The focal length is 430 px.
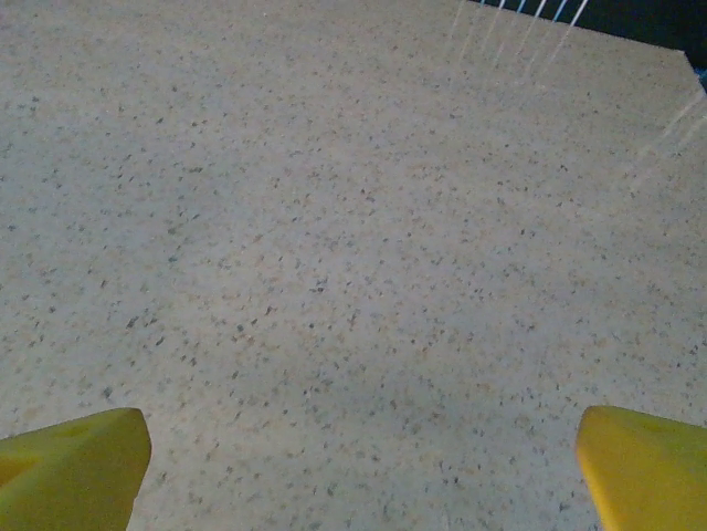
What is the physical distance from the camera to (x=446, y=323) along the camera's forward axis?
0.22 metres

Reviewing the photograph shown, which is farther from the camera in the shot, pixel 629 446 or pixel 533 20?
pixel 533 20

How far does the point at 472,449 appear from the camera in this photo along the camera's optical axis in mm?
188

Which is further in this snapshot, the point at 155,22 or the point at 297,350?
the point at 155,22

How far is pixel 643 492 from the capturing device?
74 mm

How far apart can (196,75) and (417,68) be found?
16.5 cm

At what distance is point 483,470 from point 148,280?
0.573 ft

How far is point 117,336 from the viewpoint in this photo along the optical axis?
189 mm

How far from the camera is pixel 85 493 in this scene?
0.243ft

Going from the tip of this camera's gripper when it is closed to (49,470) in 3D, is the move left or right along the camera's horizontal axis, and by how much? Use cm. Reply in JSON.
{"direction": "left", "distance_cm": 4.9}

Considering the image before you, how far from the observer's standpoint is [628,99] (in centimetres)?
36.5

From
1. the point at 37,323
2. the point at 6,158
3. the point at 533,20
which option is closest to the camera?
the point at 37,323

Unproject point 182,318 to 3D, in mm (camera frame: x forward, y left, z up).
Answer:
(198, 79, -22)

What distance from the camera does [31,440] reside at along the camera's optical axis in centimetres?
7.5

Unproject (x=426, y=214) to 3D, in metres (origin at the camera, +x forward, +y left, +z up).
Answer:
(0.257, -0.043, 0.033)

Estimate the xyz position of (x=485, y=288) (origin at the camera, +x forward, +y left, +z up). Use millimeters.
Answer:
(235, -71, -10)

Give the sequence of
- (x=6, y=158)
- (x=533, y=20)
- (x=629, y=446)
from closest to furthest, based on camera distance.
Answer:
1. (x=629, y=446)
2. (x=6, y=158)
3. (x=533, y=20)

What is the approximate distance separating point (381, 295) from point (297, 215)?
0.216 ft

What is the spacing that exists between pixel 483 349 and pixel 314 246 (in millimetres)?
102

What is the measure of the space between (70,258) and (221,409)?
0.347 ft

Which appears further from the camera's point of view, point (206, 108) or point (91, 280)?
point (206, 108)

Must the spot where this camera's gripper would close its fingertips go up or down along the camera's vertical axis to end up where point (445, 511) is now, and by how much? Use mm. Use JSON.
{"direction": "down", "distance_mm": 63}

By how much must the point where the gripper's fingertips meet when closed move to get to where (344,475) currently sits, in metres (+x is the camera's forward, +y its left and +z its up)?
(0.081, 0.006, -0.048)

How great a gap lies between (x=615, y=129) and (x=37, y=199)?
0.39 metres

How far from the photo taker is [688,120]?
0.36 meters

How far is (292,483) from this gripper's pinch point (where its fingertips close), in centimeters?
9.5

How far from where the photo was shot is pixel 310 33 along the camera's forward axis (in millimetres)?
339
